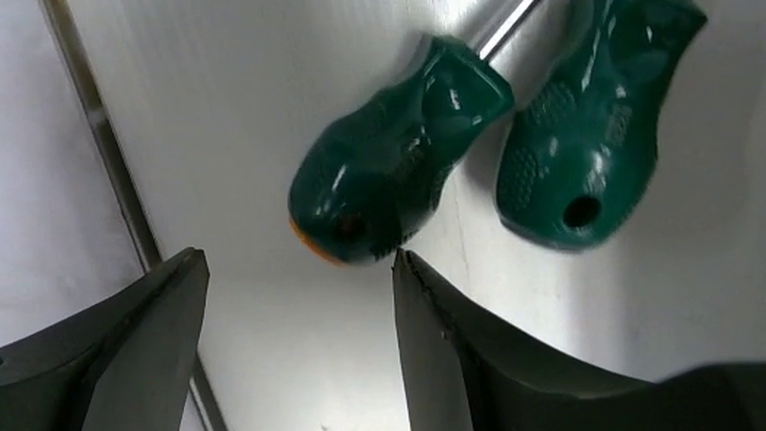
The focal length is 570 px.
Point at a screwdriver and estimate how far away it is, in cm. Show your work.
Position in the image: (579, 154)
Edge pixels: (568, 19), (679, 60)
Apparent size = √((679 - 568)² + (60 - 19)²) = 118 px
Real size ≈ 2.5 cm
Depth = focal length × real size / apparent size = 570 × 2.5 / 118 = 12.1 cm
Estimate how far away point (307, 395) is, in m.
0.198
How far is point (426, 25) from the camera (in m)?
0.141
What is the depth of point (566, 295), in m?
0.169
